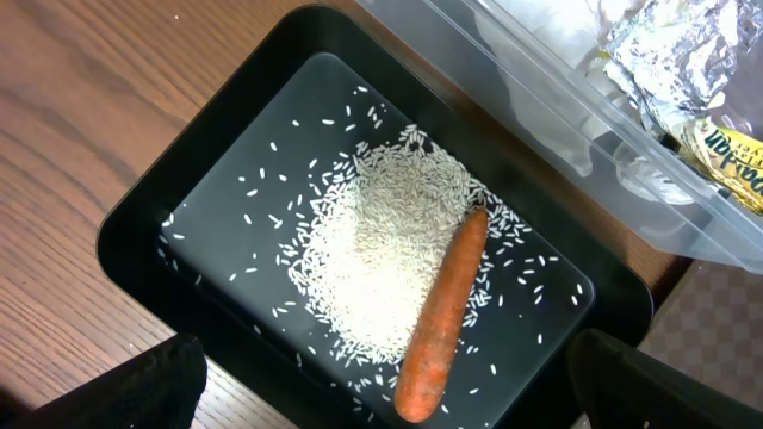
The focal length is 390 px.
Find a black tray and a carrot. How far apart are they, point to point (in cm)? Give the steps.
Black tray: pixel (284, 87), depth: about 24.0 cm
Carrot: pixel (430, 353), depth: about 22.4 cm
Difference in the image plane: about 18.3 cm
Depth difference = 24.0 - 22.4 = 1.6 cm
Straight-line distance = sqrt(difference in the image plane^2 + depth difference^2) = sqrt(18.3^2 + 1.6^2) = 18.4 cm
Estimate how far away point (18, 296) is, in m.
0.233
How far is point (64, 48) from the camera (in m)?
0.232
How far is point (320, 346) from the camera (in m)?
0.245
